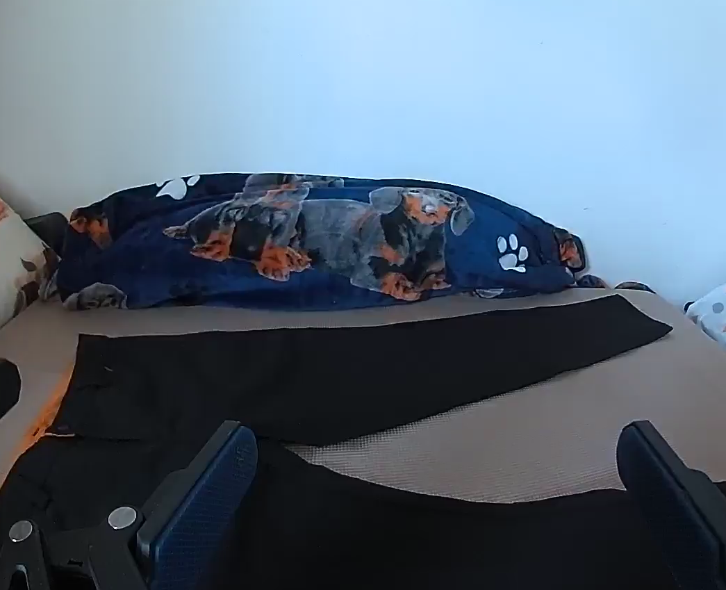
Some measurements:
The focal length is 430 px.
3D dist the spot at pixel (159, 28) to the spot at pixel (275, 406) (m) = 0.662
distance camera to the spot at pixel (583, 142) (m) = 0.657
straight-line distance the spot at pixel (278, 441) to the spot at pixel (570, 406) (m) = 0.299
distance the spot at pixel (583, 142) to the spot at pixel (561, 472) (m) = 0.589
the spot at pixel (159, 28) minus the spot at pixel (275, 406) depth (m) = 0.180
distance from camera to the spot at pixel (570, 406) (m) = 0.406
